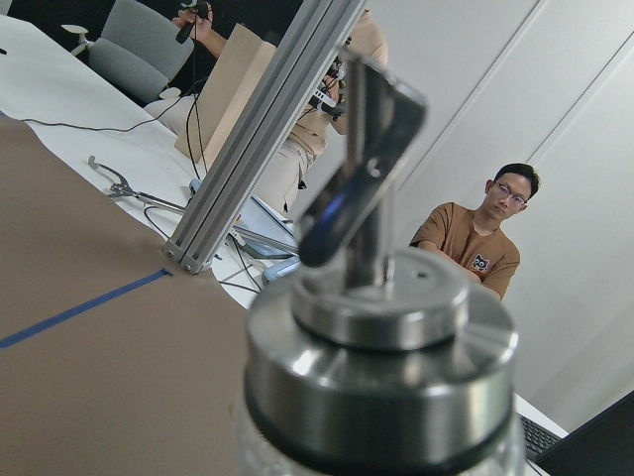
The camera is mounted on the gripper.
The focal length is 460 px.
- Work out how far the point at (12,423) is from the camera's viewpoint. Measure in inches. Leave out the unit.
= 14.3
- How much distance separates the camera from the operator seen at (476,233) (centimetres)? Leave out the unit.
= 202.8
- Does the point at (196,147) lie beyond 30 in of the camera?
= yes
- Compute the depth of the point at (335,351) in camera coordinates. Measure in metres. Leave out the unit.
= 0.141
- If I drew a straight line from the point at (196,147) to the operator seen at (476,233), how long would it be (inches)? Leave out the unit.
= 50.8
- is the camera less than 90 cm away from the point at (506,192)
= no
